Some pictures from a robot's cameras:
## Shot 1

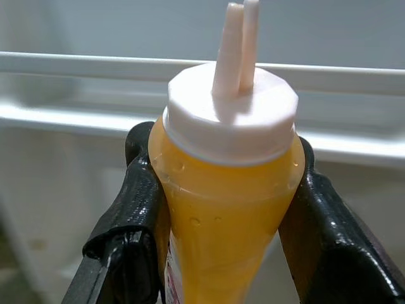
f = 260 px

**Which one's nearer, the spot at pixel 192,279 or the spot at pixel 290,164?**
The spot at pixel 290,164

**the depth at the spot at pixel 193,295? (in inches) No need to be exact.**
About 4 inches

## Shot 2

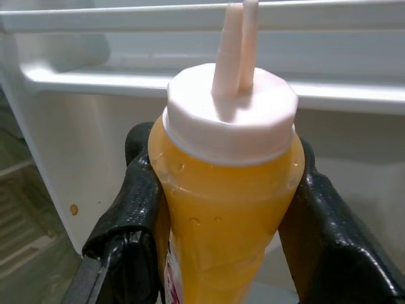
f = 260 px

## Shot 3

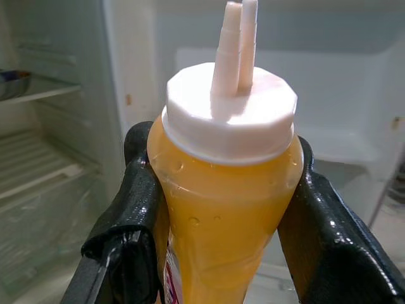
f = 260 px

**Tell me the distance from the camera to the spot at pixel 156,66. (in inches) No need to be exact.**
About 15 inches

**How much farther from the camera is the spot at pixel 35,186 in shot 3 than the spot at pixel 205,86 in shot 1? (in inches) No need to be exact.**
17 inches

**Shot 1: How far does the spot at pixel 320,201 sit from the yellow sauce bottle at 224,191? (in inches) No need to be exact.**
About 1 inch

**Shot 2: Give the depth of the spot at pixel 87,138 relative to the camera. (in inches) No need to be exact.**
About 12 inches

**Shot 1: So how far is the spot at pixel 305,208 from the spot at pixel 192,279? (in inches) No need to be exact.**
About 2 inches

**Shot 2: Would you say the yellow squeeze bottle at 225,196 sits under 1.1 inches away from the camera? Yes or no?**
No

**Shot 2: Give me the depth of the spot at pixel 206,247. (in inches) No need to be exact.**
About 3 inches

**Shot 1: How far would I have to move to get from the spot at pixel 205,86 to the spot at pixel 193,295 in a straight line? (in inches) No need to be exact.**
About 3 inches

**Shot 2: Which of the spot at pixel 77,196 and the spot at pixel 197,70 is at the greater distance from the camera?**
The spot at pixel 77,196

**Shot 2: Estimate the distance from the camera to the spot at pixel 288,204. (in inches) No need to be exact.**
About 3 inches

